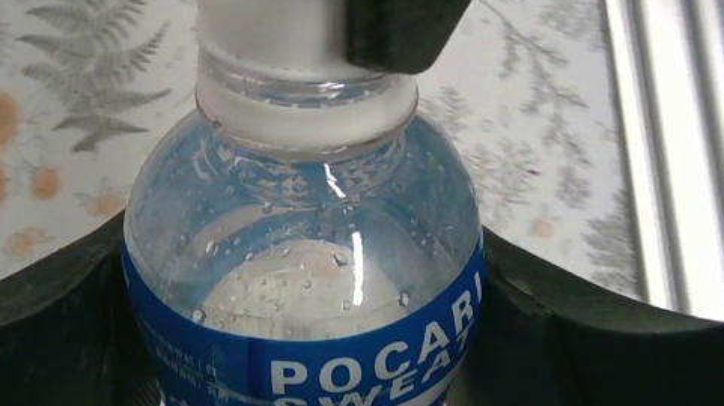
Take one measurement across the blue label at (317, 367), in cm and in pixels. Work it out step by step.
Physical size ≈ 4.7 cm
Edges: (157, 371), (458, 364)
Size in the image = √((458 − 157)² + (371 − 364)²) = 301 px
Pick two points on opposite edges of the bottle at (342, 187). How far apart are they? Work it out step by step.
Physical size ≈ 5.5 cm
Edges: (134, 187), (471, 187)
Size in the image = 471 − 134 = 337 px
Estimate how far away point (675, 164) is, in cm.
31.3
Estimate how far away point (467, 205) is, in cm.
9.3
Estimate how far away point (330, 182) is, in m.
0.08
